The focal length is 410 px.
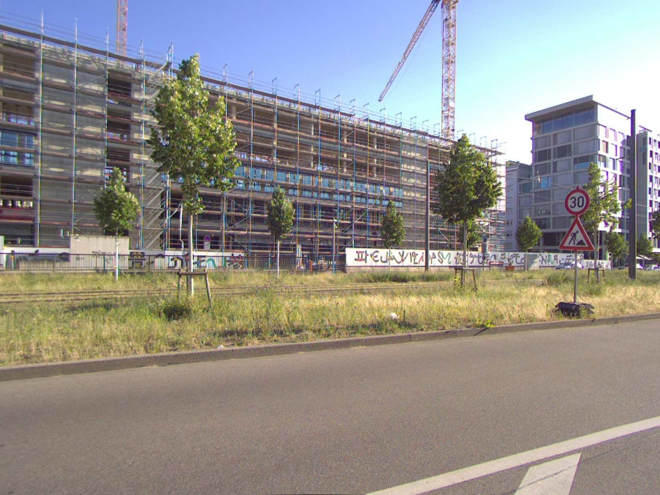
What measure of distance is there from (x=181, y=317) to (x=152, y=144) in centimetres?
385

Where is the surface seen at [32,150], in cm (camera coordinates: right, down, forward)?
(-2673, -839, 3572)

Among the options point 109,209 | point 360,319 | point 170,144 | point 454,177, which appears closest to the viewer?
point 360,319

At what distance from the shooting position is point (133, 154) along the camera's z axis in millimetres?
40931

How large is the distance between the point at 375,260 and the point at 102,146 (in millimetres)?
32190

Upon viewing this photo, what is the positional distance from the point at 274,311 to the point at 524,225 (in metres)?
42.2

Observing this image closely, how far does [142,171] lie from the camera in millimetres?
41414

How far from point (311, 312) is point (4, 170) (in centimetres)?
3846

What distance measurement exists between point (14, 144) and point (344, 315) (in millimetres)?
38667

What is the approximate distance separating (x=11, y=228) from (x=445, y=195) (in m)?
38.1

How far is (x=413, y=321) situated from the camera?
7.85 m

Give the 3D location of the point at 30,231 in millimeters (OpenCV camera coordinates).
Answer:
(-26979, -1407, 35678)

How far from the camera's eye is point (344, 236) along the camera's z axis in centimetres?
5595

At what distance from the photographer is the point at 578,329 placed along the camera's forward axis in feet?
27.3

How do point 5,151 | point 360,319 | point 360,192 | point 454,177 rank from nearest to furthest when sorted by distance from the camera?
point 360,319 → point 454,177 → point 5,151 → point 360,192

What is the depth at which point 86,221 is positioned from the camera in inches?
1459

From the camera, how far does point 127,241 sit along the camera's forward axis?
133 feet

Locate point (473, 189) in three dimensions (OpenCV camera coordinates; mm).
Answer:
(5007, -1927, 14360)

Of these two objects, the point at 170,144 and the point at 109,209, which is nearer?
the point at 170,144

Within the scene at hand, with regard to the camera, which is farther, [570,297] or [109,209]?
[109,209]

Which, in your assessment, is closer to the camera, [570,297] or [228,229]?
[570,297]

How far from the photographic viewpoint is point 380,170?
2589 inches

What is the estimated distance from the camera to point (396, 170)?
2471 inches
